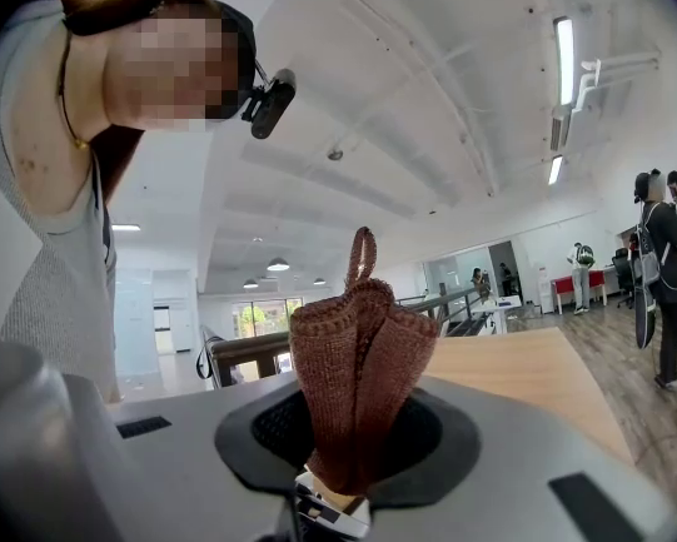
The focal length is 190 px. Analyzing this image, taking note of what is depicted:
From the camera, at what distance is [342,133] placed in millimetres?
2684

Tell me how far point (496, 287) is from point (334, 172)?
6620 millimetres

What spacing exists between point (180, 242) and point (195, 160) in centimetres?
303.5

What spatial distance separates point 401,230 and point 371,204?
2.408 m

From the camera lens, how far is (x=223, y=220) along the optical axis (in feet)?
15.058

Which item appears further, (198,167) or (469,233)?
(469,233)

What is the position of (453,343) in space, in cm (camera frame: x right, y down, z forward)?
(74.3, 47.1, 105.7)

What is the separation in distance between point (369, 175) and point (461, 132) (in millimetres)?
2006

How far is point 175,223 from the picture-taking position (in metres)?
4.016

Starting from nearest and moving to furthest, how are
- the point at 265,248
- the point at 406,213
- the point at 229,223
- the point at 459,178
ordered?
the point at 459,178 < the point at 229,223 < the point at 406,213 < the point at 265,248

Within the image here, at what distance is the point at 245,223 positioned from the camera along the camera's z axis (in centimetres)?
493.3

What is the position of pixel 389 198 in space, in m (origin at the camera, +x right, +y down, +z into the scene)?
(1.375, -1.976, 4.836)

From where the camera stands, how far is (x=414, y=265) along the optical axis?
23.110 ft

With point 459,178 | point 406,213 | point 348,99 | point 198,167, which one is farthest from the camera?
point 406,213

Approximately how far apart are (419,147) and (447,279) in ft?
17.418

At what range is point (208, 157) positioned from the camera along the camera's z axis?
1126mm

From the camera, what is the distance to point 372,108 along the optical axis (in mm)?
2191

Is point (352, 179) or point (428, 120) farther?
point (352, 179)

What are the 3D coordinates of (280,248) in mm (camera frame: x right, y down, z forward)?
(-2134, -835, 6861)

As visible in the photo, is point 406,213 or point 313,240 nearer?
point 406,213

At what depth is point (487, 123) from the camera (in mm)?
2096

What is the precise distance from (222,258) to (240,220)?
2.903m

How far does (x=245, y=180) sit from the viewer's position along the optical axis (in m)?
3.480
